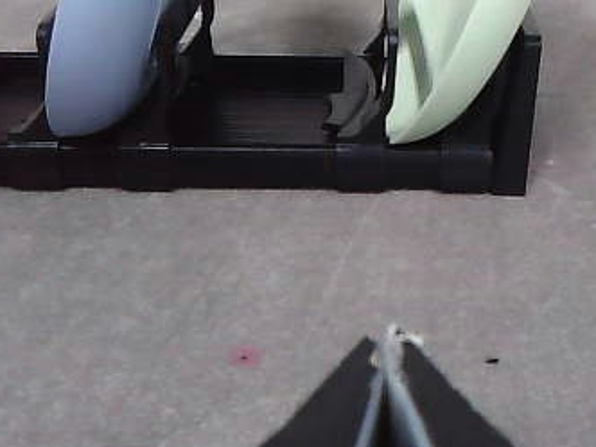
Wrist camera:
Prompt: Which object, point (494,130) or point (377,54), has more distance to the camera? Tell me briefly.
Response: Point (377,54).

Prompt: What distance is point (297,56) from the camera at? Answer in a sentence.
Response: It's about 46.2 cm away.

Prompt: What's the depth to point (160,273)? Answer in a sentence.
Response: Point (160,273) sits about 33.9 cm away.

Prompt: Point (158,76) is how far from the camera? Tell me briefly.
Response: Depth: 37.9 cm.

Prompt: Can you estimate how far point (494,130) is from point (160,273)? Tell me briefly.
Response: Estimated: 16.2 cm.

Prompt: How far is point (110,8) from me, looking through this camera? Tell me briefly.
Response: Close to 31.0 cm.

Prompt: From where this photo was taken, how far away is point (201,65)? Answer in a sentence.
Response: I'd say 45.7 cm.

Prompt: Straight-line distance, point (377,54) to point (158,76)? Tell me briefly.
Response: Around 12.9 cm, point to point.

